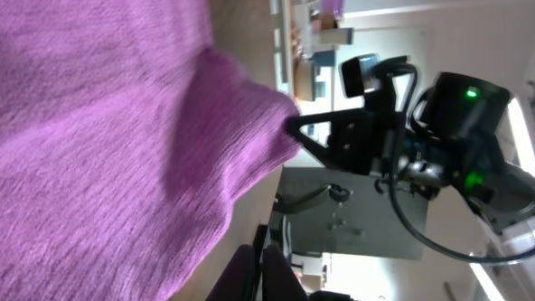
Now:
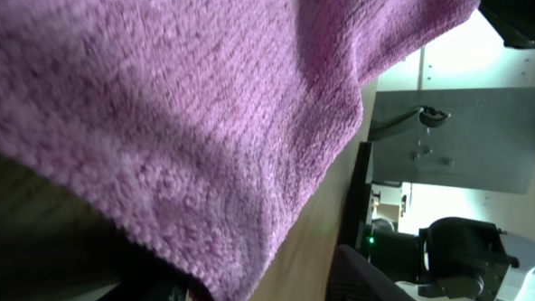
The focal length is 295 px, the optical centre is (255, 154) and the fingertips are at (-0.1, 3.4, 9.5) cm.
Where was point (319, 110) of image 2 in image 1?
[193, 221]
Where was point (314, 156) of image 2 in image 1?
[182, 260]
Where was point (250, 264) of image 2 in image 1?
out of view
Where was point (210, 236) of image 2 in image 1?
out of view
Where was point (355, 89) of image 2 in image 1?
[223, 205]
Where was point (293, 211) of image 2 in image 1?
out of view
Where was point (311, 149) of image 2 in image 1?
[179, 254]
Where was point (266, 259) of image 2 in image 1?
out of view
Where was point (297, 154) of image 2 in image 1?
[167, 258]
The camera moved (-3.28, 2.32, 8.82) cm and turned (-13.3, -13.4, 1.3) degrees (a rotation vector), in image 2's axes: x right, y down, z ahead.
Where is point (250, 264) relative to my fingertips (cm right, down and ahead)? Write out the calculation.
Match in image 1: out of view, so can't triangulate
Depth ≈ 11.6 cm
Right of the camera = (x − centre x) × depth / focal length = (250 − 255) × 11.6 / 295 = -0.2 cm
Down from the camera = (y − centre y) × depth / focal length = (264 − 154) × 11.6 / 295 = 4.3 cm
Offset = (right, down, depth) − fingertips = (-0.2, 4.3, 11.6) − (-0.1, 3.4, 9.5) = (-0.1, 0.9, 2.1) cm
Between the fingers? no
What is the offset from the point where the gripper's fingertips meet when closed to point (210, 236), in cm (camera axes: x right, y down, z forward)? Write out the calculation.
Match in image 1: out of view, so can't triangulate
Depth ≈ 10.0 cm
Right of the camera = (x − centre x) × depth / focal length = (210 − 255) × 10.0 / 295 = -1.5 cm
Down from the camera = (y − centre y) × depth / focal length = (236 − 154) × 10.0 / 295 = 2.8 cm
Offset = (right, down, depth) − fingertips = (-1.5, 2.8, 10.0) − (-0.1, 3.4, 9.5) = (-1.4, -0.6, 0.5) cm
Between the fingers? maybe
